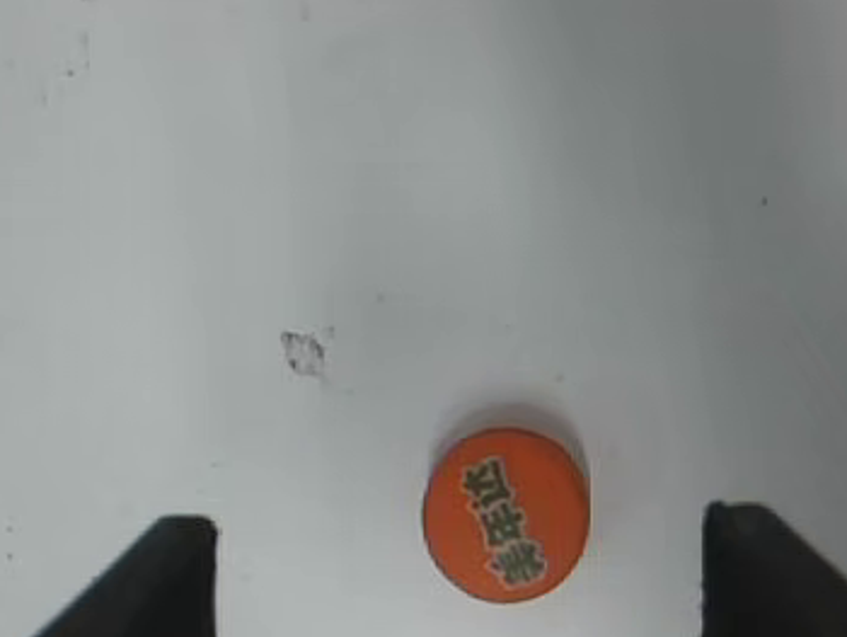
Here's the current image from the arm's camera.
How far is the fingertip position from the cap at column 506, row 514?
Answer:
7.1 cm away.
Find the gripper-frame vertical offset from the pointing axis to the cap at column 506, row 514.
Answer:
It's 2.9 cm down in the gripper's frame.
